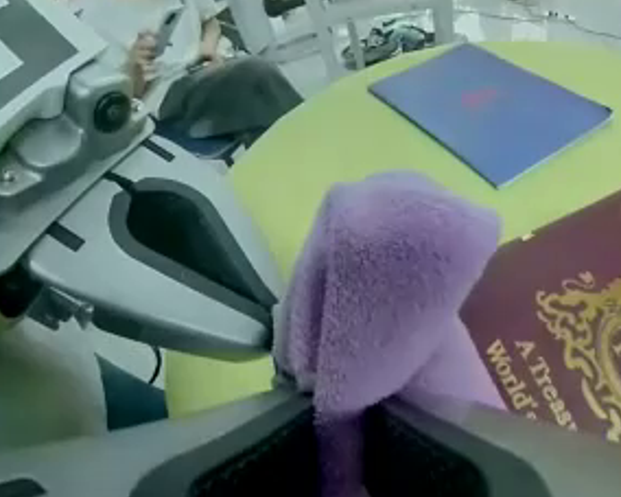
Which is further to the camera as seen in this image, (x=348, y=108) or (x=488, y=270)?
(x=348, y=108)

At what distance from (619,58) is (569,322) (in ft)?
1.289

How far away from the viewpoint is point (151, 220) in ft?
0.503

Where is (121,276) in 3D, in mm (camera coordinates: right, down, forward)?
(-71, 11, 116)

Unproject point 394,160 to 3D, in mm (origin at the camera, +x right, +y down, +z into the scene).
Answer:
(71, -75, 268)

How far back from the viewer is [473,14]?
2289mm

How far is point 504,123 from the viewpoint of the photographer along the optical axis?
0.822 feet

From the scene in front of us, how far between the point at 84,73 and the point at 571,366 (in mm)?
226

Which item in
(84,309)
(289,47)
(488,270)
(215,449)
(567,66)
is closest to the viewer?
(215,449)

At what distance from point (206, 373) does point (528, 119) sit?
0.329 metres

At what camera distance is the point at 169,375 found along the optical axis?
0.214 meters

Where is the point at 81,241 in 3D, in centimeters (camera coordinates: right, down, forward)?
(-8.6, -0.1, 11.3)

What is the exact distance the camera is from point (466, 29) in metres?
2.142

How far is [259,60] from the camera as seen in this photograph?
773 mm

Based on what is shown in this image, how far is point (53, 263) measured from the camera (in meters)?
0.103

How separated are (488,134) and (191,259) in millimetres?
252

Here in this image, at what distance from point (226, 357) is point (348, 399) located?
0.067 meters

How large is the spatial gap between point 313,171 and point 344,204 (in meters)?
0.203

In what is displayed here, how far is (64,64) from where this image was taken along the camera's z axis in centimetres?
10.4

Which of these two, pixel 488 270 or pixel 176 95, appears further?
pixel 176 95

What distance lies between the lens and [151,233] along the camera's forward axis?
0.158 m

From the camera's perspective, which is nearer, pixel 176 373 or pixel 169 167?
pixel 169 167

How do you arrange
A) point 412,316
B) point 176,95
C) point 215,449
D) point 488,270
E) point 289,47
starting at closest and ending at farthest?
point 215,449 < point 412,316 < point 488,270 < point 176,95 < point 289,47
